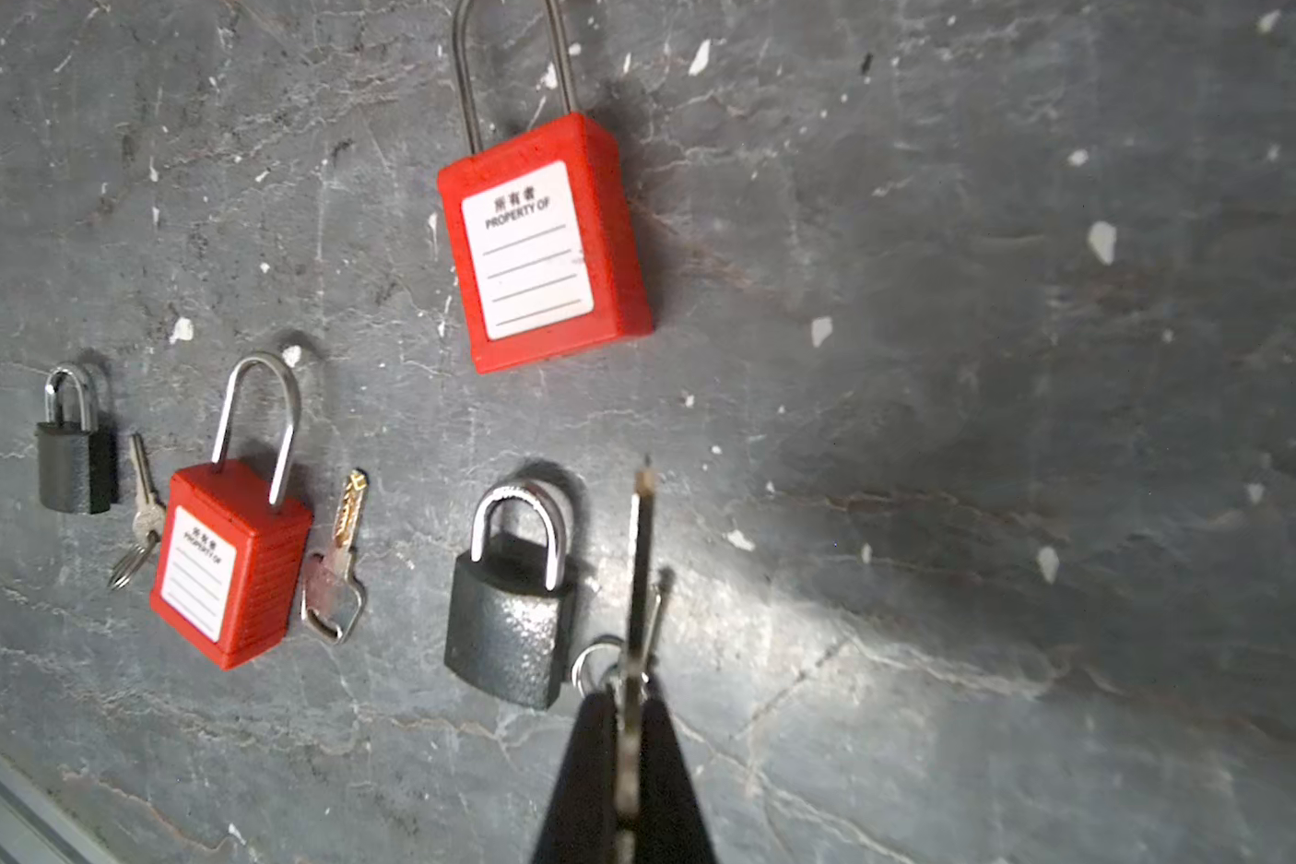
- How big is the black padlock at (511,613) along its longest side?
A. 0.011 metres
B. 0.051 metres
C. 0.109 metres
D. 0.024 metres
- B
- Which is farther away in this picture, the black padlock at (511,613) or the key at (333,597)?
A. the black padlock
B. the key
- B
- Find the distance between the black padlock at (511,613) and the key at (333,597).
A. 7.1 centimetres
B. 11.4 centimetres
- A
